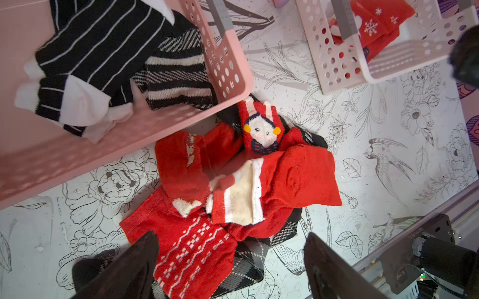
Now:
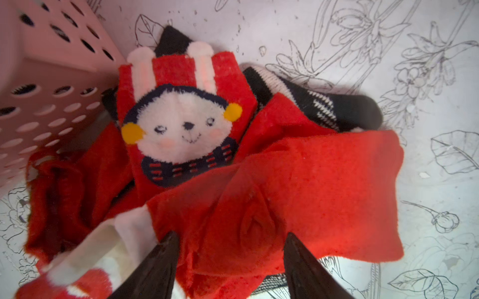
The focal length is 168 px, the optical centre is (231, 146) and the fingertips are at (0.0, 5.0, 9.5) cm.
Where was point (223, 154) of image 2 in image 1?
[274, 148]
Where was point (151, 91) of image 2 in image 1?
[254, 114]
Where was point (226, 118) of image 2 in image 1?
[274, 133]
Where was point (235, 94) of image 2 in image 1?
[278, 124]
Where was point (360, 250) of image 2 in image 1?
[327, 198]
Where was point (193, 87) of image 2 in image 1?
[265, 116]
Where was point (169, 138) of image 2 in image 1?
[260, 134]
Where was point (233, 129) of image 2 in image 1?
[277, 138]
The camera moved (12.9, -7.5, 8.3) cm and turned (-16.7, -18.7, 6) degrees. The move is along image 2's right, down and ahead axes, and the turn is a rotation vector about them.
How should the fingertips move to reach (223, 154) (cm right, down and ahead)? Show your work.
Same point in image 1: (274, 148)
Lens distortion: small
Without the rotation = (274, 148) rotated by (16.7, 18.7, -6) degrees = (342, 85)
Shift in x = 342 - 223 = 119 px
Pixels from centre = 342 - 231 = 111 px
Depth = (focal length · move right - pixels from centre · move ahead) / shift = (168 · 12.9 - 111 · 8.3) / 119 = (2167.2 - 921.3) / 119 = 1245.9 / 119 = 10.5 cm
Right of the camera = (x - centre x) · depth / focal length = (223 - 231) · 10.5 / 168 = -0.5 cm
Down from the camera = (y - centre y) · depth / focal length = (154 - 146) · 10.5 / 168 = 0.5 cm
Offset = (right, down, depth) - fingertips = (-0.5, 0.5, 10.5) - (0.0, 5.0, 9.5) = (-0.5, -4.5, 1.0) cm
Between the fingers? no
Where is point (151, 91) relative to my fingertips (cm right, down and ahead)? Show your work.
Same point in image 1: (254, 114)
Lens distortion: small
Without the rotation = (254, 114) rotated by (16.7, 18.7, -6) degrees = (314, 45)
Shift in x = 314 - 151 = 163 px
Pixels from centre = 314 - 231 = 83 px
Depth = (focal length · move right - pixels from centre · move ahead) / shift = (168 · 12.9 - 83 · 8.3) / 163 = (2167.2 - 688.9) / 163 = 1478.3 / 163 = 9.1 cm
Right of the camera ≈ -4.3 cm
Down from the camera ≈ -2.8 cm
Offset = (right, down, depth) - fingertips = (-4.3, -2.8, 9.1) - (0.0, 5.0, 9.5) = (-4.3, -7.8, -0.4) cm
Between the fingers? no
